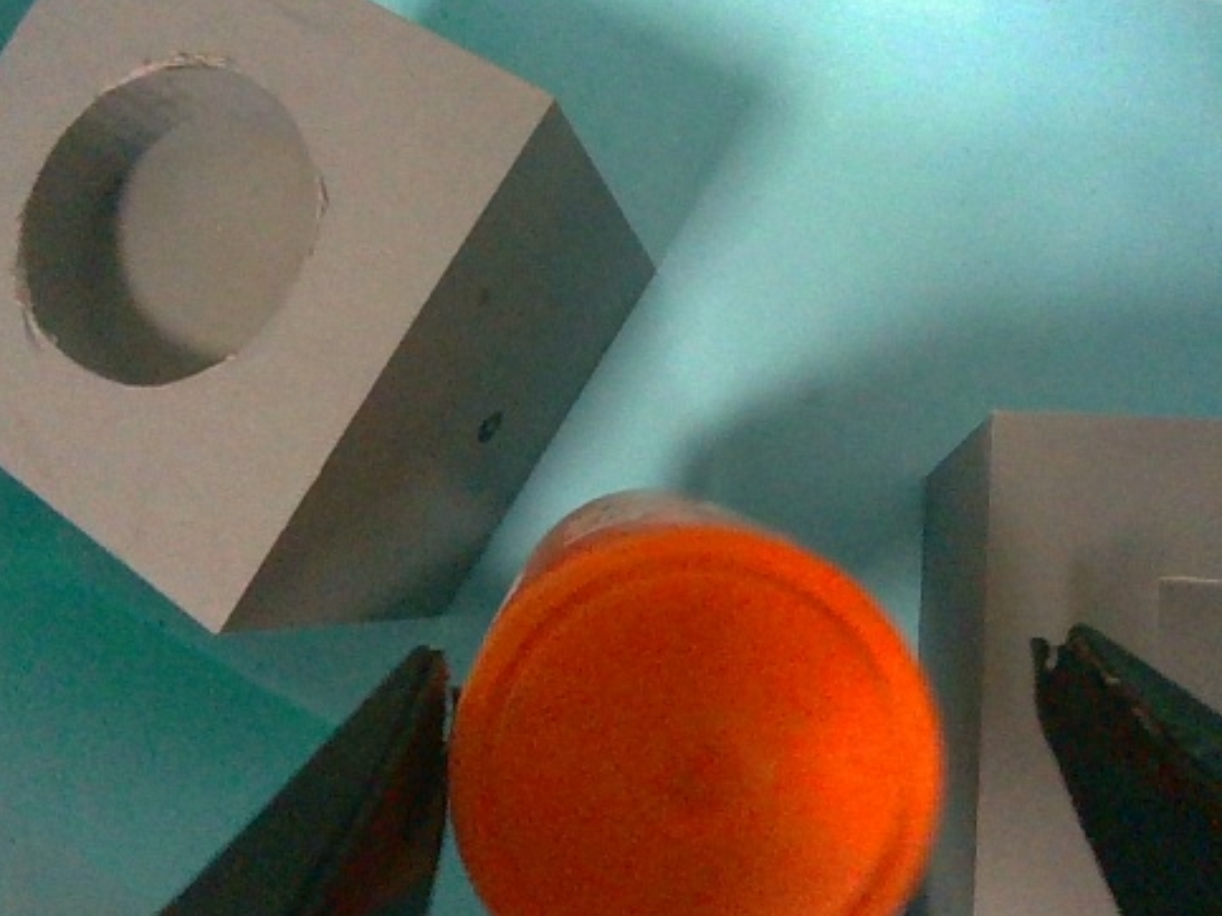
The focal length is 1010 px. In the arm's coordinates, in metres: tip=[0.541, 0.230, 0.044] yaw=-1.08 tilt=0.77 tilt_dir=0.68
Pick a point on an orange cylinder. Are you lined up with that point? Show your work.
Orange cylinder: at (699, 747)
Where the gripper would land if it went straight down: (703, 658)
Error right in the image ≈ 0.000 m
Error up in the image ≈ -0.008 m
Image right, in the arm's axes = (cos(yaw), sin(yaw)) = (cos(-1.08), sin(-1.08)) = (0.471, -0.882)
Image up, in the arm's axes = (-sin(yaw), cos(yaw)) = (0.882, 0.471)
Move = error right × image right + error up × image up = 0.000 × (0.471, -0.882) + (-0.008) × (0.882, 0.471) = (-0.007, -0.004) m
Goal = tip + move = (0.541, 0.230) + (-0.007, -0.004) = (0.534, 0.226) m
Length of the move = √((-0.007)² + (-0.004)²) = 0.008 m
Lined up (within 0.02 m)? 0.008 < 0.02, so yes
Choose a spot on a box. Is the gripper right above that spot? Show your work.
Box: at (249, 266)
Where the gripper would land if it went straight down: (703, 658)
Error right in the image ≈ -0.076 m
Error up in the image ≈ 0.060 m
Image right, in the arm's axes = (cos(yaw), sin(yaw)) = (cos(-1.08), sin(-1.08)) = (0.471, -0.882)
Image up, in the arm's axes = (-sin(yaw), cos(yaw)) = (0.882, 0.471)
Move = error right × image right + error up × image up = -0.076 × (0.471, -0.882) + 0.060 × (0.882, 0.471) = (0.017, 0.095) m
Goal = tip + move = (0.541, 0.230) + (0.017, 0.095) = (0.558, 0.325) m
Length of the move = √(0.017² + 0.095²) = 0.097 m
Lined up (within 0.02 m)? 0.097 ≥ 0.02, so no
